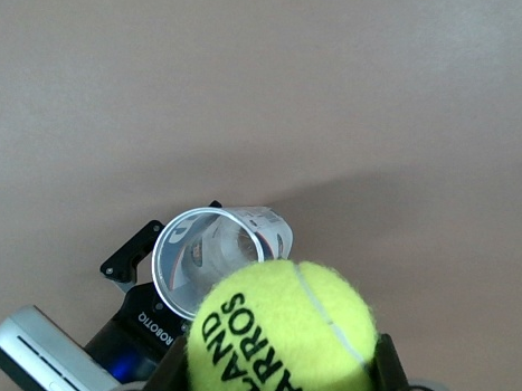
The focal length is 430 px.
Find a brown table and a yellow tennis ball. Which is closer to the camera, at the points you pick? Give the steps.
Brown table: pixel (399, 72), depth ~ 44.6 cm
Yellow tennis ball: pixel (284, 371), depth ~ 12.0 cm
Compare the depths: 12.0 < 44.6
Closer to the camera: yellow tennis ball
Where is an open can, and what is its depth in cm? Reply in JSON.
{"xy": [211, 256], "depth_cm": 36.5}
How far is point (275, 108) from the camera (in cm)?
46.1
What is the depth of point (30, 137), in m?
0.48
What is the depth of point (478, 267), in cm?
48.8
